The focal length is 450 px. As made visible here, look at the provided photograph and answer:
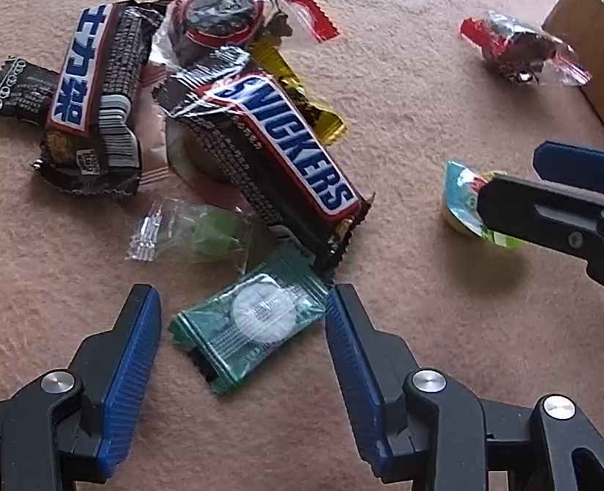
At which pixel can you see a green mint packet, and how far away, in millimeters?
(253, 316), 127 millimeters

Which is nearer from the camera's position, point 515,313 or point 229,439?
point 229,439

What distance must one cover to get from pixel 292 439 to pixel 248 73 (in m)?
0.110

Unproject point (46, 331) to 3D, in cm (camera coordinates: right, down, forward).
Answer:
(-7.0, 2.6, 11.1)

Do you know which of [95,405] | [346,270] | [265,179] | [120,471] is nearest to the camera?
[95,405]

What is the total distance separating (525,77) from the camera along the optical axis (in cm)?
23.3

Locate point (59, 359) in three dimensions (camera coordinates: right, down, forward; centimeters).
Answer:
(-6.5, 3.3, 10.9)

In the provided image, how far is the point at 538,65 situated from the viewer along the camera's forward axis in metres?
0.226

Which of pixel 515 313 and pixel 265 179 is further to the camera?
pixel 515 313

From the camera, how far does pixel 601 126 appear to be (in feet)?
0.850

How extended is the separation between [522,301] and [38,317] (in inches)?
6.81

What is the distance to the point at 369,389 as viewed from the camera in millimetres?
84

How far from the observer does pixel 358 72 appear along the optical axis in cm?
19.8

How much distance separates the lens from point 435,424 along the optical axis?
0.244 ft

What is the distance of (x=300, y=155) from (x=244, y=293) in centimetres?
4.3

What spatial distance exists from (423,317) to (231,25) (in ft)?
0.404

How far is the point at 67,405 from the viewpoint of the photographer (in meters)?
0.072

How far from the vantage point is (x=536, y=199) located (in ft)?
0.419
